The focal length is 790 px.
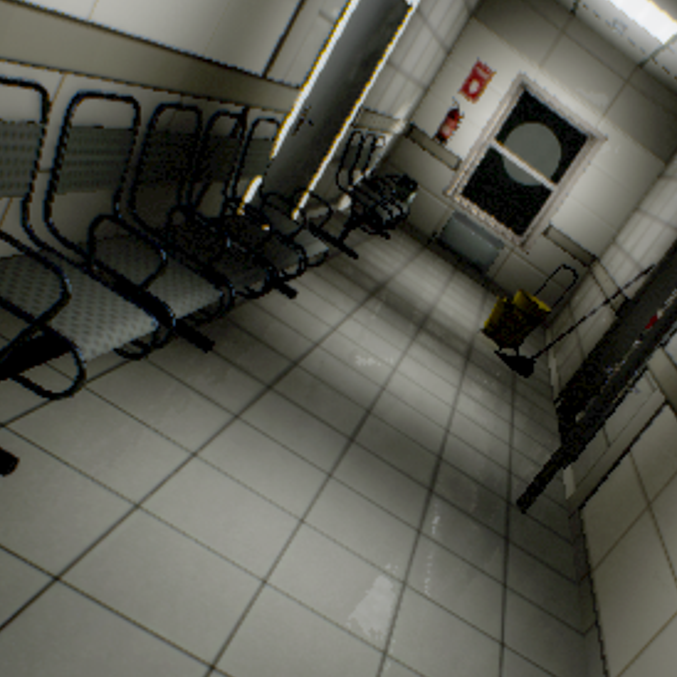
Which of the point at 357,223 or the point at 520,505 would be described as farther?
the point at 357,223

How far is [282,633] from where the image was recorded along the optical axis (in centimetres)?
257

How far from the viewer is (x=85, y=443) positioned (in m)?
2.98

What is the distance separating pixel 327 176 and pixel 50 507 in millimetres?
5812

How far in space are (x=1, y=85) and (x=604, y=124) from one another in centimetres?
872

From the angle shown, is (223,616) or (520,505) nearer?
(223,616)

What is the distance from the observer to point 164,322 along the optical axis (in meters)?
4.22

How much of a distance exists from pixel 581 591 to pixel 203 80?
3.12 m

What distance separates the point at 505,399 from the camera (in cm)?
657

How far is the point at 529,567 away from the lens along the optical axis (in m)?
3.97

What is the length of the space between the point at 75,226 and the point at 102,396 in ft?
2.86

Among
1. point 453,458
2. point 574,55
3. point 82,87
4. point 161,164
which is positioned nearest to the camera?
point 82,87

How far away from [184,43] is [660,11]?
16.4ft

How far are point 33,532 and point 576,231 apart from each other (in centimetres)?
914

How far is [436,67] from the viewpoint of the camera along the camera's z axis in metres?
9.96

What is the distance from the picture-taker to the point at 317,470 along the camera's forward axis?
370 centimetres

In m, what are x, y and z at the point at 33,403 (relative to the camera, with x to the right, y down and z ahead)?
(-1.05, 0.26, 3.04)

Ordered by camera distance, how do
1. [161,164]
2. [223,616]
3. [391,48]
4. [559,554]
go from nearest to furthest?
1. [223,616]
2. [161,164]
3. [559,554]
4. [391,48]

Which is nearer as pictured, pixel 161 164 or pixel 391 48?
pixel 161 164

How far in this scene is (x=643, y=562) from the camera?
3.54m

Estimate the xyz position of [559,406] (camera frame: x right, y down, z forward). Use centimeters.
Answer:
(212, 65, 727)

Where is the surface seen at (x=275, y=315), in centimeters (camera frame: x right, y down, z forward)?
(-36, -11, 525)

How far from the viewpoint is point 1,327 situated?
3402 mm
